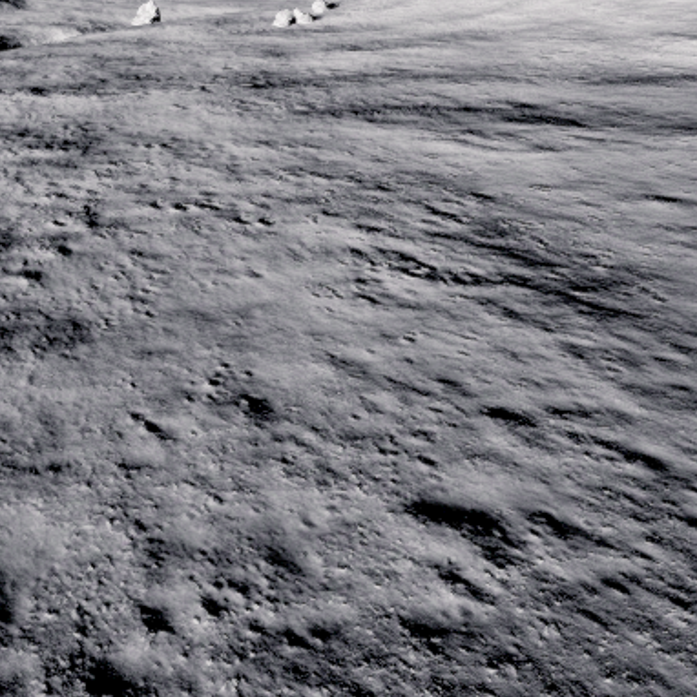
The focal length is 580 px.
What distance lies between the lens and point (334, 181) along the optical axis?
25.7 metres

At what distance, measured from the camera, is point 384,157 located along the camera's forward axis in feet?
95.5

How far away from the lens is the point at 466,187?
81.7 ft

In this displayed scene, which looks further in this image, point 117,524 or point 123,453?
point 123,453

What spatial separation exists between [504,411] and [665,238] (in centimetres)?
1176

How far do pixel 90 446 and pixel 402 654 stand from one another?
684 centimetres

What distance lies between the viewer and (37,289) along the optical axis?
16.5 metres

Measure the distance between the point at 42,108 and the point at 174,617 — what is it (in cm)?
4595

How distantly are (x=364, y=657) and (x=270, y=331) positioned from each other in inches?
348

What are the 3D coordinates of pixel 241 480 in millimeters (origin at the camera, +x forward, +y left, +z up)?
(9870, 1873, -2309)

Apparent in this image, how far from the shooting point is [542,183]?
2527cm

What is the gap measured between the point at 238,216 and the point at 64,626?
1699 centimetres

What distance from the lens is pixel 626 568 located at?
8.51 meters

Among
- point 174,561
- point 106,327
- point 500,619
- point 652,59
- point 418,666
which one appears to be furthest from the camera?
point 652,59

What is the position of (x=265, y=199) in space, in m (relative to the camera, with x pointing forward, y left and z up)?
(23.62, 3.41, 5.90)

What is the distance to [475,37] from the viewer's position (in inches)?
2795

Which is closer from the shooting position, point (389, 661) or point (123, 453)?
point (389, 661)

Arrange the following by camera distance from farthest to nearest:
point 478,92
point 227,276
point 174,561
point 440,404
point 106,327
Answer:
1. point 478,92
2. point 227,276
3. point 106,327
4. point 440,404
5. point 174,561

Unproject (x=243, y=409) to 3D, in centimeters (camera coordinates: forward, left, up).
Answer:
(1169, 217, -126)

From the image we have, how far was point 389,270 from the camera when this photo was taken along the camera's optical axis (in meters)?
17.7

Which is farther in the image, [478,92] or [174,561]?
[478,92]

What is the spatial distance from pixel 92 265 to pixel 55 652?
13.5 metres

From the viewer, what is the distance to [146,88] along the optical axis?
50.1 m
